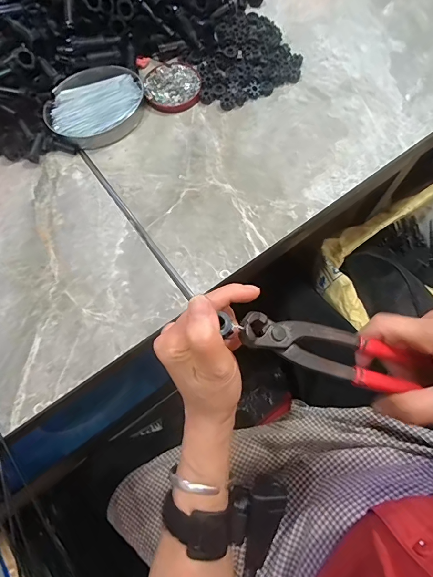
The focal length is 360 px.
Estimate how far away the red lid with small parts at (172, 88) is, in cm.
51.2
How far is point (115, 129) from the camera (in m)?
0.477
